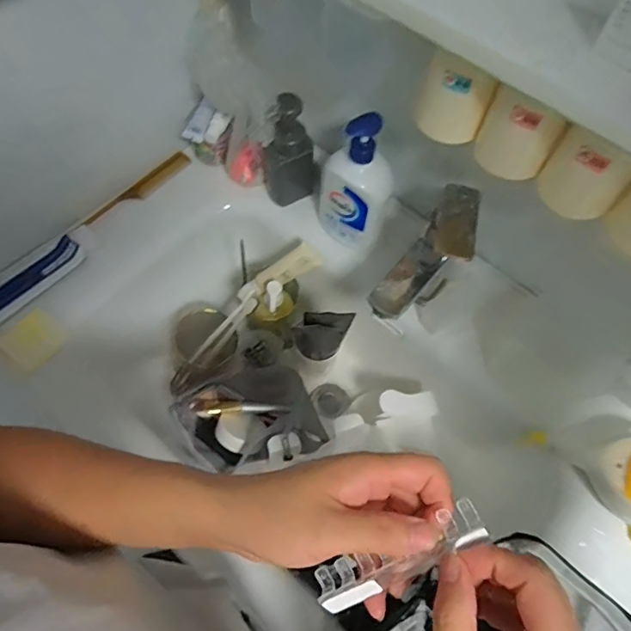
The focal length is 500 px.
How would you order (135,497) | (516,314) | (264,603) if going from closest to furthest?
(135,497), (264,603), (516,314)

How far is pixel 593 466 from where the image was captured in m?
0.545

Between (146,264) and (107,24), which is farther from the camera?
(146,264)

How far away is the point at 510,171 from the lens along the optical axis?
0.446m

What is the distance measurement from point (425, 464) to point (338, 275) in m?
0.451

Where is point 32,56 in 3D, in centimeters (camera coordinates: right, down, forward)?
(-28.2, -25.8, 49.6)

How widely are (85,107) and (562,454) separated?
2.274 ft

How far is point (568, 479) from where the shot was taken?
0.571 meters

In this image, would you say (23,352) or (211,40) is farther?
(23,352)

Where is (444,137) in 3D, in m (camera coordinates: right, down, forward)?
(0.119, -0.165, 0.462)

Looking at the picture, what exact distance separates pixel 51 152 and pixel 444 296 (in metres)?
0.523

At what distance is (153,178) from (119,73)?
0.149 metres

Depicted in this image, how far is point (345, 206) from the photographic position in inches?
24.01

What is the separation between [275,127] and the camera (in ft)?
1.993

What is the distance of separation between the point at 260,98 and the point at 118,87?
0.178 metres

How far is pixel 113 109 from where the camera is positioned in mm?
625

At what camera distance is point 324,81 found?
57.6cm

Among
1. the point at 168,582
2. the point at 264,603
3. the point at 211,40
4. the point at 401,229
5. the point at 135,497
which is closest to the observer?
the point at 135,497

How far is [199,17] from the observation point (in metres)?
0.580

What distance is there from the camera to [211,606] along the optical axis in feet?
1.199

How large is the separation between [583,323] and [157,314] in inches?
21.67

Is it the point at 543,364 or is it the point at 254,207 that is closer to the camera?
the point at 543,364

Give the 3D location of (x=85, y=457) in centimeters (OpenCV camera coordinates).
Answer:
(-14.1, 8.7, 30.4)
